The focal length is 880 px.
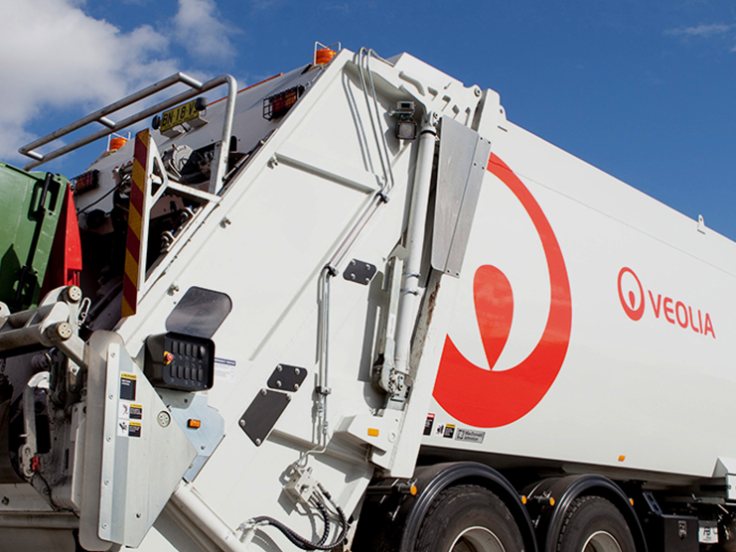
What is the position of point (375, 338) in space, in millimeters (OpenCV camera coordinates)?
(37, 303, 4319)

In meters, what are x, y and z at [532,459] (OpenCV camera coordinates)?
(0.98, 1.10, 5.37)

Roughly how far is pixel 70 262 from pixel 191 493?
1175 millimetres

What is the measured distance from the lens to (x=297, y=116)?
4.16 meters

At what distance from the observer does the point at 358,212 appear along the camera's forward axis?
4.35 metres

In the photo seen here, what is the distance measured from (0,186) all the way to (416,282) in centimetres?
203

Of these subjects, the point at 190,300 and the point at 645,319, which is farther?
the point at 645,319

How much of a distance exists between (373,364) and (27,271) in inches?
65.6

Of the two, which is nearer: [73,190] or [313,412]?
[313,412]

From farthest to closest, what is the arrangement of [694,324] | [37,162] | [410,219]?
[694,324] > [37,162] > [410,219]

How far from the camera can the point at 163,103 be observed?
475cm

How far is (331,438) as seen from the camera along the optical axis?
4.01 metres

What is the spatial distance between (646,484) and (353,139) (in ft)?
13.7

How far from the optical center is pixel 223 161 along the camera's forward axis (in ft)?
12.7

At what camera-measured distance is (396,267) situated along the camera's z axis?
4.41 m

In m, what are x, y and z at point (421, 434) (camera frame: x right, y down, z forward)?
(0.26, 0.78, 4.38)

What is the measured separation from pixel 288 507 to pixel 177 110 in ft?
8.16

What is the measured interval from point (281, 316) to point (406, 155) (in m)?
1.26

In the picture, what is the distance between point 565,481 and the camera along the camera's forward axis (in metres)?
5.27

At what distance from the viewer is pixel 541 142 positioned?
572 centimetres

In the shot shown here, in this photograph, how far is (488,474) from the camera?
4.60m

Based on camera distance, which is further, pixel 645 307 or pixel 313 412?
pixel 645 307

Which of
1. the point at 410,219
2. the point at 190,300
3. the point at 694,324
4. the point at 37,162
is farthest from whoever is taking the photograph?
the point at 694,324
